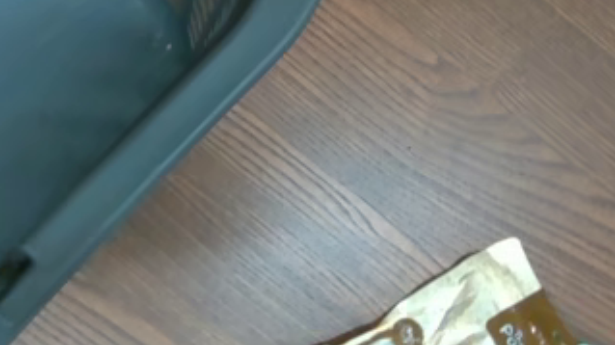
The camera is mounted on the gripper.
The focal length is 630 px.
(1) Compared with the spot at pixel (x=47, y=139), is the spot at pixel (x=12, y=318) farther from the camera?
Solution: no
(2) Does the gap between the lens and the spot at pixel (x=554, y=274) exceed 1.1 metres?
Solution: no
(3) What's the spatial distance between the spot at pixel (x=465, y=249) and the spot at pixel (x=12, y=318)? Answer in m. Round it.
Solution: Close to 0.37 metres.
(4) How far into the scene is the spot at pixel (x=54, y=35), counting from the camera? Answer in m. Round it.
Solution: 0.43 metres.
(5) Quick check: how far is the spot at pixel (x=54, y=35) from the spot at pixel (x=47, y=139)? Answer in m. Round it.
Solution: About 0.07 metres apart.
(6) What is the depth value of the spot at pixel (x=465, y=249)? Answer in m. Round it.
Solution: Around 0.48 metres.
